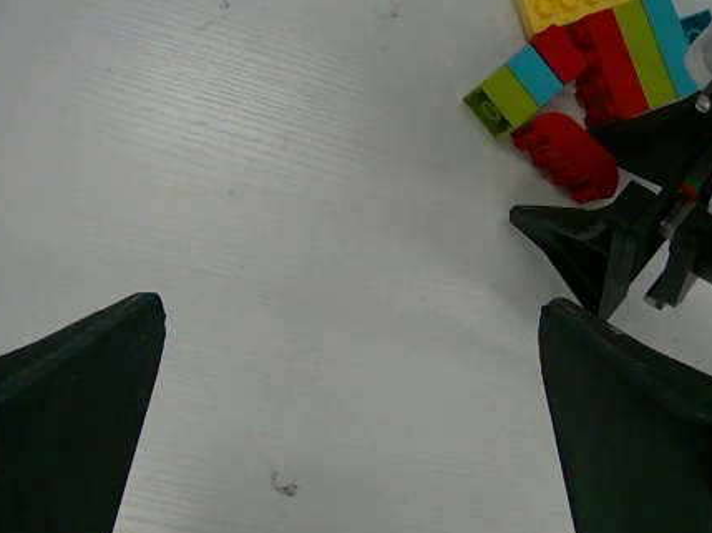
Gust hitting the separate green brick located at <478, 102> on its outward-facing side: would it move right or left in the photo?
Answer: Left
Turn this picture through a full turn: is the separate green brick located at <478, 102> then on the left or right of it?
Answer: Right
